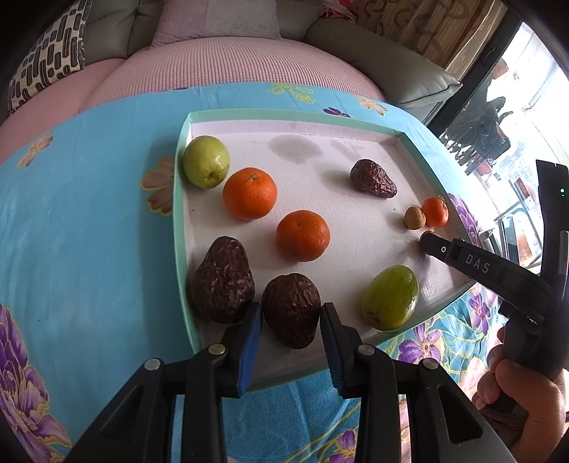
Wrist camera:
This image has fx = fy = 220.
Query: Moving the green fruit seen at (390, 298) toward the orange seen at (249, 192): up or down, as seen in the picture?
Result: Up
Query: Tell me: right or left, which way does the green fruit seen at (390, 298) have to move to be centred across the width of the photo?
Result: Left
Query: When the green fruit seen at (390, 298) is moved to the orange seen at (249, 192), does it go right or left in the photo?
Result: Left
Query: Is the gripper opening of 7 centimetres too narrow to fit around the orange seen at (249, 192)?
Result: No
